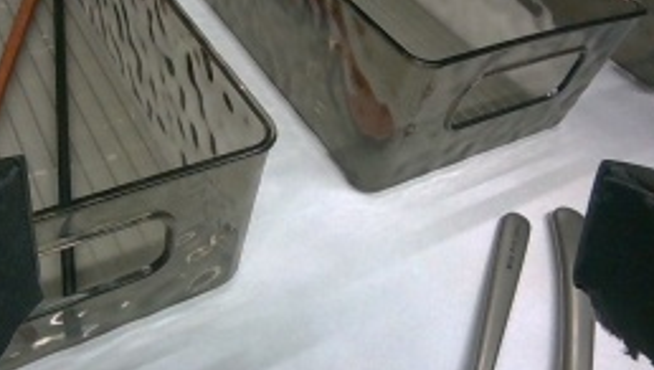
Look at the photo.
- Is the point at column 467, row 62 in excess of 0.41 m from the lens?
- No
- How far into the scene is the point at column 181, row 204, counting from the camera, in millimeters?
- 154 mm
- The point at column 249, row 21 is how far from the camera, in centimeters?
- 29.9 cm
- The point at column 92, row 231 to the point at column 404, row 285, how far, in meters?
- 0.135 m
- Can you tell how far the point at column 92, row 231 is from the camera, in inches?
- 5.5 in
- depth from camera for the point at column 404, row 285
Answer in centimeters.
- 23.4 cm
